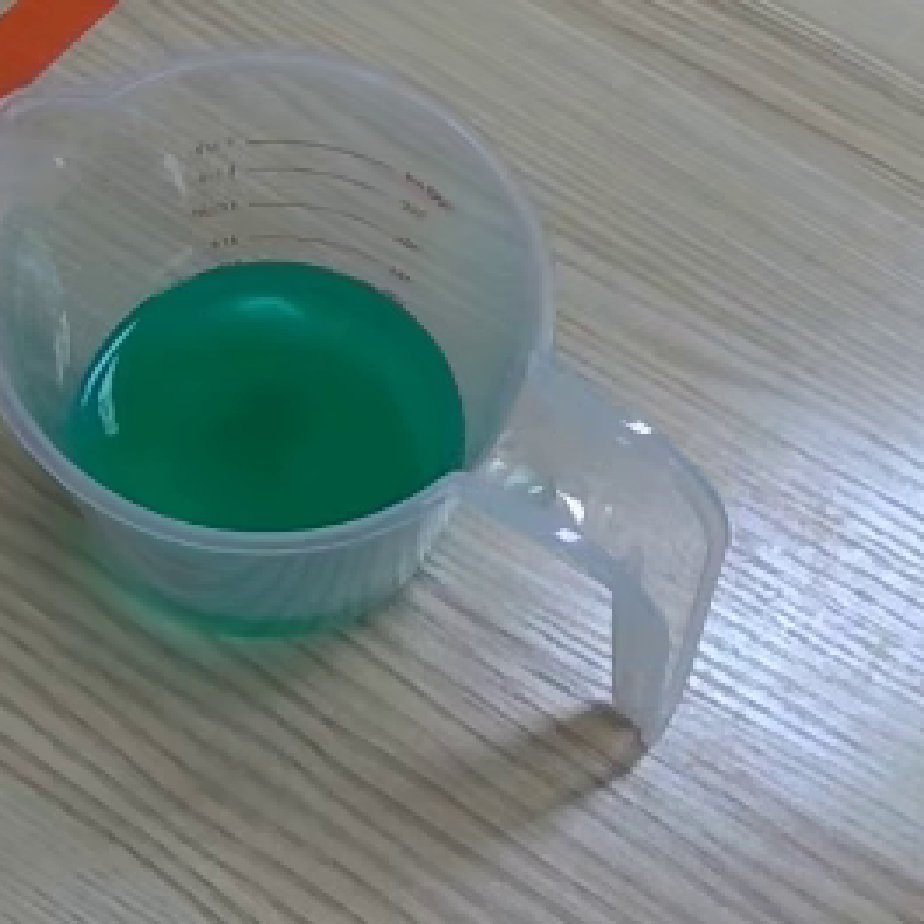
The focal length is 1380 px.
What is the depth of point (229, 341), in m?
0.273
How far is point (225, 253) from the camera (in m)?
0.270
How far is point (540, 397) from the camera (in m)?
0.233
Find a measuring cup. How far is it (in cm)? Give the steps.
Location: (145, 183)
Edge pixels: (278, 627), (419, 100)
Apparent span = √((419 − 278)² + (627 − 100)²) = 546 px
Actual span ≈ 10.4 cm
Distance = focal length × actual span ÷ apparent span = 1380 × 10.4 ÷ 546 = 26.3 cm
